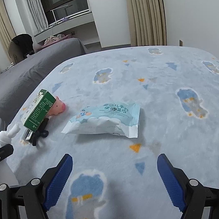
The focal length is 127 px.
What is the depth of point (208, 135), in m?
0.16
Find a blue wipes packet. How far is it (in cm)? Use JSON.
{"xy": [106, 121], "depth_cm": 16.6}
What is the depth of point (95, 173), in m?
0.16
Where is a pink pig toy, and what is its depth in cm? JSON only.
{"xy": [58, 108], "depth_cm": 24.4}
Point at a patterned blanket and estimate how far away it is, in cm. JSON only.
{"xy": [196, 150], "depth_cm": 14.7}
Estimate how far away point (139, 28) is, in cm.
138.5
